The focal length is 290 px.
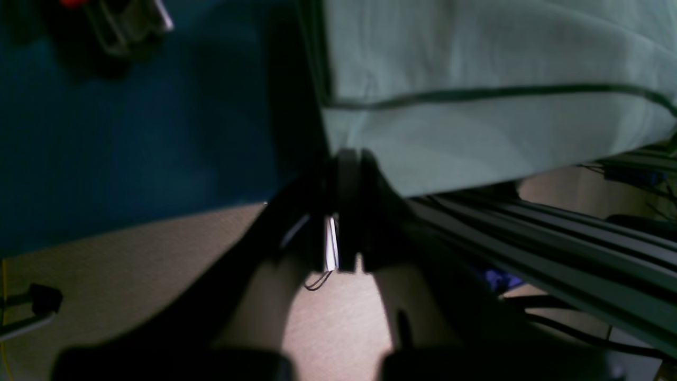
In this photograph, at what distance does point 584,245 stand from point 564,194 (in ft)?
5.18

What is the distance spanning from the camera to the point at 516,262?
0.29 m

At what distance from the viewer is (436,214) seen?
37.7cm

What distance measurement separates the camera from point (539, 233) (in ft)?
0.86

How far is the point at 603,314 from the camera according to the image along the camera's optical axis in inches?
8.91

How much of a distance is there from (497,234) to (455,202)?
66mm

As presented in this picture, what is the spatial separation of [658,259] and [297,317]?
0.97 metres

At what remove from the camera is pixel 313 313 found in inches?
40.32

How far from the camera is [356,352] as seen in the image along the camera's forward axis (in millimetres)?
1144

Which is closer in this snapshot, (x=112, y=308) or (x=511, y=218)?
(x=511, y=218)

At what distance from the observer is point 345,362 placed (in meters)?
1.14

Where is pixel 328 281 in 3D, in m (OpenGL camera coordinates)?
(-0.057, -0.315, -1.027)

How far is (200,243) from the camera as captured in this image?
81.6 centimetres

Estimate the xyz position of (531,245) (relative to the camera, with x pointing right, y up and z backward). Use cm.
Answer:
(17.6, -4.9, -26.9)

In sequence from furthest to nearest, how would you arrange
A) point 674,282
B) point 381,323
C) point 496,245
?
point 381,323
point 496,245
point 674,282

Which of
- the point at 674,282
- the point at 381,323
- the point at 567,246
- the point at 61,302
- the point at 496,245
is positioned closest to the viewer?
the point at 674,282

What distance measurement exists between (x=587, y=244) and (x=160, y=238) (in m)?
0.88

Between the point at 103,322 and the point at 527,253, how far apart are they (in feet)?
3.27

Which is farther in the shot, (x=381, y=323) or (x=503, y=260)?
(x=381, y=323)

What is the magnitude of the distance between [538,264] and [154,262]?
87.3cm

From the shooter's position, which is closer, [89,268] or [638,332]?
[638,332]

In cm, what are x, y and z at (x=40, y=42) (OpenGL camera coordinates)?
(-9.1, 4.5, -8.4)

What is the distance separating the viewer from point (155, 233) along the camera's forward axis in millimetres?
763
